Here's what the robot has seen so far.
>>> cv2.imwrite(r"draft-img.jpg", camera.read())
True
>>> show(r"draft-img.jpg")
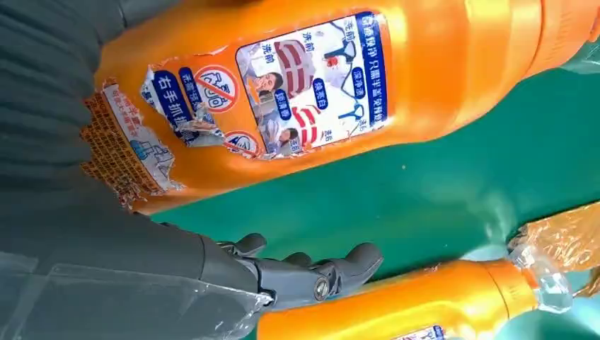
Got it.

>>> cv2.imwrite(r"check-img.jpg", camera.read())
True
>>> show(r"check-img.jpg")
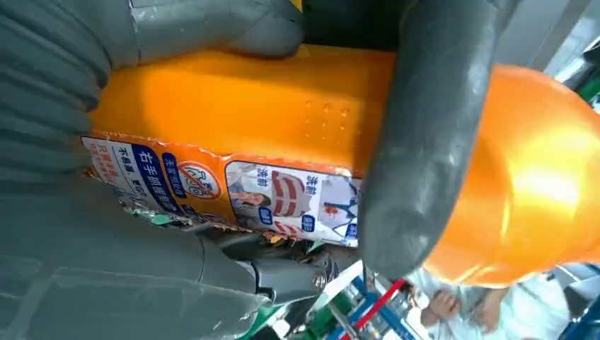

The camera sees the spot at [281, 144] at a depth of 9.5cm.
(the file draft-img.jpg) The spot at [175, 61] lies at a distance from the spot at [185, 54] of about 0.4cm.
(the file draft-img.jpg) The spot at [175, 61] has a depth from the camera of 10.4cm.
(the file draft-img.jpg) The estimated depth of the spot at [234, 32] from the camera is 10.4cm.
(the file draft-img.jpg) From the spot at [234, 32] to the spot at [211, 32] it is 0.8cm.
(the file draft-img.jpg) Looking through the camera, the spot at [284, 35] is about 10.4cm away.
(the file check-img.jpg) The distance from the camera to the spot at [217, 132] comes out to 9.9cm.
